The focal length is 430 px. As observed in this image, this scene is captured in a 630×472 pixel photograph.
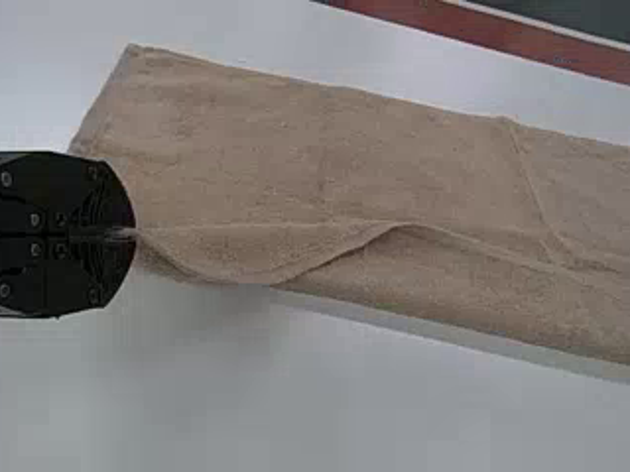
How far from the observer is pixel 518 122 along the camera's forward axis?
47.3 centimetres

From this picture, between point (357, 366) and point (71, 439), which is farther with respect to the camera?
point (357, 366)

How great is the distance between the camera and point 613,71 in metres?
2.66

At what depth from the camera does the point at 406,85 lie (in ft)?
1.56

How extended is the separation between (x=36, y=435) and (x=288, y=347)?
0.463 ft

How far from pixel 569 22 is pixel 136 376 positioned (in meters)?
3.63

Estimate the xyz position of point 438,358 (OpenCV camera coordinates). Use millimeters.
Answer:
(79, 80, 284)

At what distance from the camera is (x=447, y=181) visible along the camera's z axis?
38.5 centimetres

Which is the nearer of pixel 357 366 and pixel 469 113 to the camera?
pixel 357 366

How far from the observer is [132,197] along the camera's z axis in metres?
0.29

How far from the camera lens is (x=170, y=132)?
343 mm

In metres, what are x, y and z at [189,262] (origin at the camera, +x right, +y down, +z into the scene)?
(-0.080, 0.017, 0.267)

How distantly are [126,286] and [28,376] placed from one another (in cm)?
7.2

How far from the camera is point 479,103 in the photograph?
0.49 meters

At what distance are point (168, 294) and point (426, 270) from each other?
0.18 meters

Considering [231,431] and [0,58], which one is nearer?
[231,431]

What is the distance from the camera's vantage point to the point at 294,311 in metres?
0.28

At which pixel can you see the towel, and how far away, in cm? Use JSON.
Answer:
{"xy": [333, 168], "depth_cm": 36.3}
